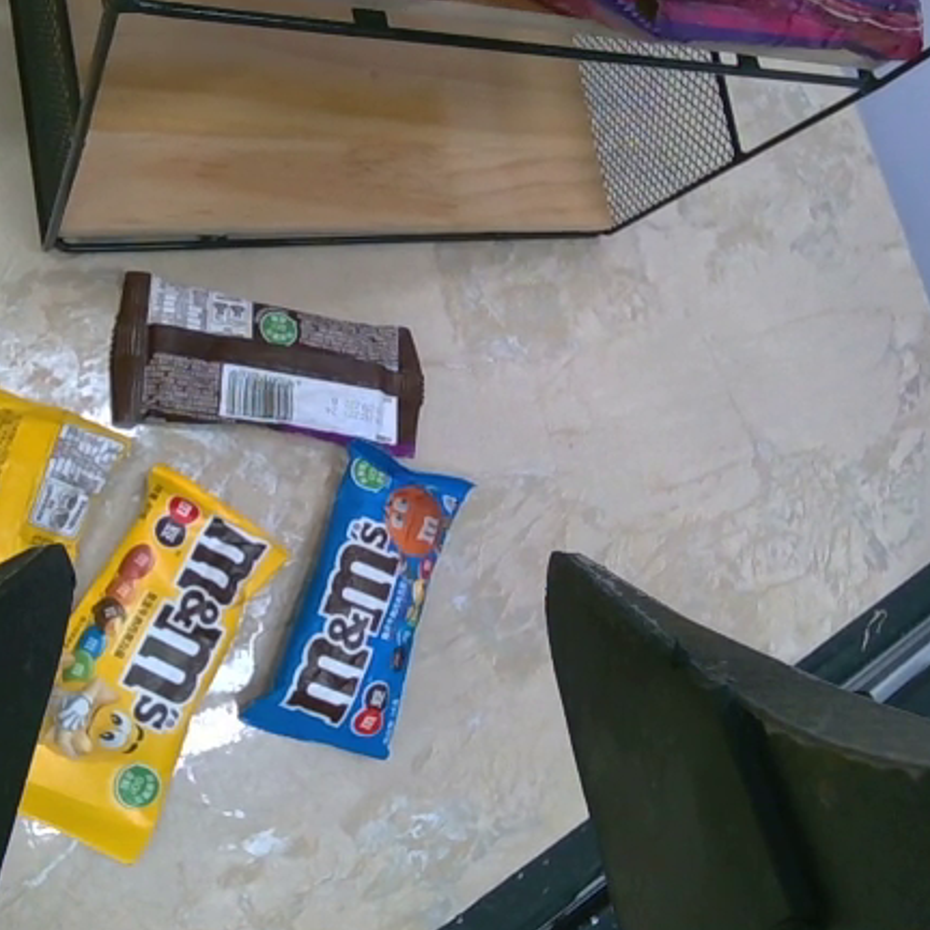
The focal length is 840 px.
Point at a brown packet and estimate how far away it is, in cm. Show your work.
Location: (263, 364)
Edges: (113, 346), (423, 381)
Span in pixels = √((423 - 113)² + (381 - 346)²) = 312 px
Physical span ≈ 13.8 cm
Distance from the camera = focal length × physical span / span in pixels = 840 × 13.8 / 312 = 37.2 cm
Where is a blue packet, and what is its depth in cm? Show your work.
Location: (364, 597)
Edges: (311, 742), (403, 466)
Span in pixels = √((403 - 311)² + (742 - 466)²) = 291 px
Physical span ≈ 12.1 cm
Distance from the camera = focal length × physical span / span in pixels = 840 × 12.1 / 291 = 34.9 cm
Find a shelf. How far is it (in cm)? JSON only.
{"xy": [339, 156], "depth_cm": 38.2}
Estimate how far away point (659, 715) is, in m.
0.095
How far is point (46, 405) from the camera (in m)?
0.320
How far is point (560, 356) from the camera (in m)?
0.439
